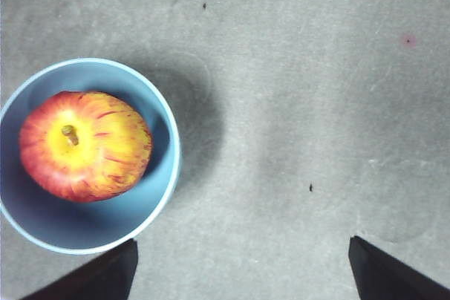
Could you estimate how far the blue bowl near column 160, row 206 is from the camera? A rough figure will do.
20 centimeters.
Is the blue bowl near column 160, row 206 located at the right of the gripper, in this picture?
No.
